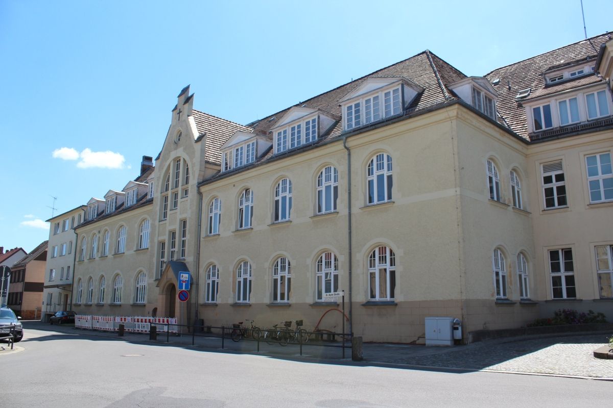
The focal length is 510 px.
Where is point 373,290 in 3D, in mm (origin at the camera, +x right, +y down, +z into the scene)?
(2588, 3381, 19766)

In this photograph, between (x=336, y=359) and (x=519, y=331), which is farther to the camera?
(x=519, y=331)

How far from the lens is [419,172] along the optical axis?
62.2ft

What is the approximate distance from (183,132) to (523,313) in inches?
891

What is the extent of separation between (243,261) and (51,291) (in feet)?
107

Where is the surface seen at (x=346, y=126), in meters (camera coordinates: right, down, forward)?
(1.72, -3.37, 22.17)

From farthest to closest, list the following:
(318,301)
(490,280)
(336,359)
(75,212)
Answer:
(75,212) → (318,301) → (490,280) → (336,359)

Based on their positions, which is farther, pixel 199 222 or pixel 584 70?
pixel 199 222

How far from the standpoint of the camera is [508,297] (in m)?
19.6

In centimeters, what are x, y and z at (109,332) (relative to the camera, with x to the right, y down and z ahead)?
(-1149, 753, 2972)

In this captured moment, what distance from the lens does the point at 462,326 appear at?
54.7 ft

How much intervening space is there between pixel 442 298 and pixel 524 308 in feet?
16.7

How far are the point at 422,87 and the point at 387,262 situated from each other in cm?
748

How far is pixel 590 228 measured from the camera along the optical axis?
67.9ft

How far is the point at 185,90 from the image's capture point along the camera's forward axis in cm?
3397

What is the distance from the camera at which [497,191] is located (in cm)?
2055

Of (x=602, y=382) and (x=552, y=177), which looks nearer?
(x=602, y=382)

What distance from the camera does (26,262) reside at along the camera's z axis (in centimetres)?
6650

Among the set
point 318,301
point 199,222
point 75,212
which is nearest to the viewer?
point 318,301

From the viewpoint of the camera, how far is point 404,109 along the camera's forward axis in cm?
2002

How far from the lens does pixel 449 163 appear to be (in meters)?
18.1

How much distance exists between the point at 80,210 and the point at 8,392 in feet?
142

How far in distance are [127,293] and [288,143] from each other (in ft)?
62.0
